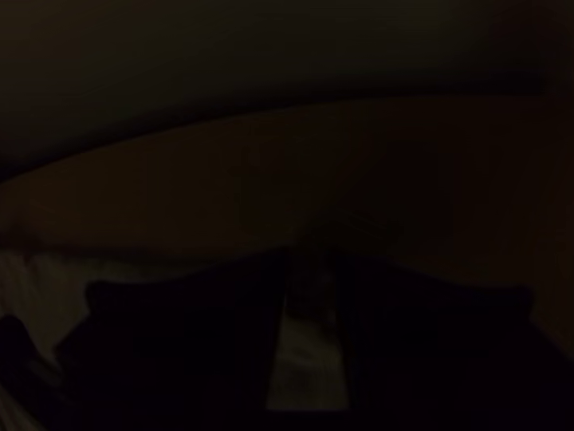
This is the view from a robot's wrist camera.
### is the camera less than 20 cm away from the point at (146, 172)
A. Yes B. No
A.

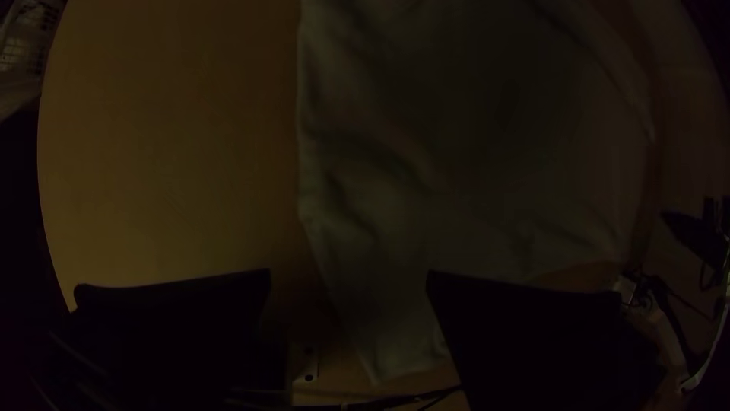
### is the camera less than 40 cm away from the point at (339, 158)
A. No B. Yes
B.

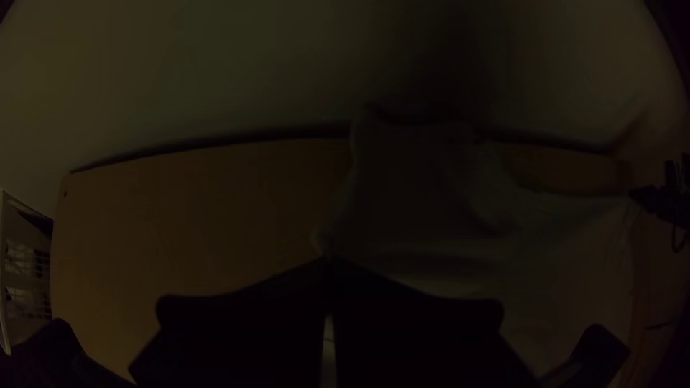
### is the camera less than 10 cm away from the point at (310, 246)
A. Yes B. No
B.

